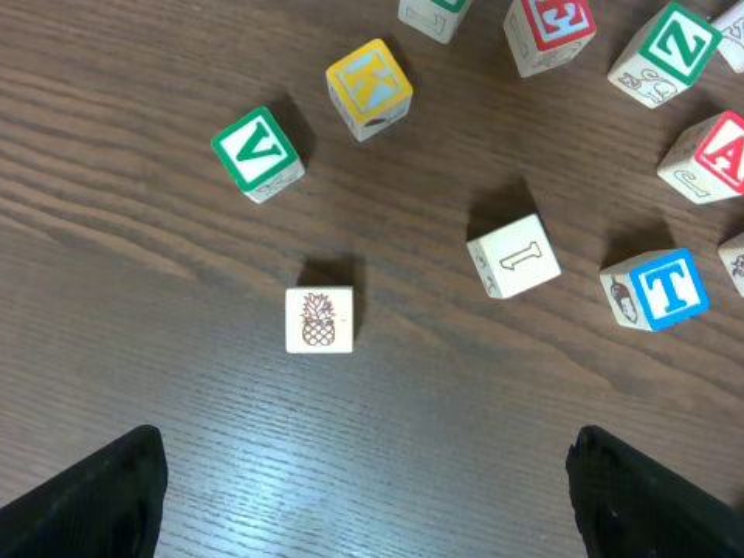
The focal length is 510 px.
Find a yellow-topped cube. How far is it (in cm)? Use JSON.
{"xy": [371, 92], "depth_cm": 22.8}
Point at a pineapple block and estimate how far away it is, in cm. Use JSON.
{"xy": [316, 304], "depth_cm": 22.8}
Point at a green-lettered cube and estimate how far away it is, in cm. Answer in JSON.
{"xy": [254, 148], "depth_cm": 22.8}
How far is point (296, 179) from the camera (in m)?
0.258
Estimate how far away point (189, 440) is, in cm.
25.9
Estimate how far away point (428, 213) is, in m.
0.259
